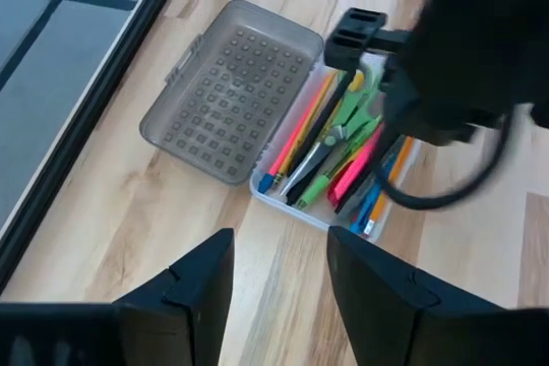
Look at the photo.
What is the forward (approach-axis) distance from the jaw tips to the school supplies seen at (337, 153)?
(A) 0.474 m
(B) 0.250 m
(B)
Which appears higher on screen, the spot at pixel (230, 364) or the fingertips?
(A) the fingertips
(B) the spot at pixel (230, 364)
(A)
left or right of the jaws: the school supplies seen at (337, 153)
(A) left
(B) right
(B)
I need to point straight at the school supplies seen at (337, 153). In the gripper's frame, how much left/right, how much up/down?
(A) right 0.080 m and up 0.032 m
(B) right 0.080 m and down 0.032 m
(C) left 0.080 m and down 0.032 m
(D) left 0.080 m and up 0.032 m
(B)
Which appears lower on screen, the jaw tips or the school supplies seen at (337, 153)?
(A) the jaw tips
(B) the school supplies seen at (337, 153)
(A)
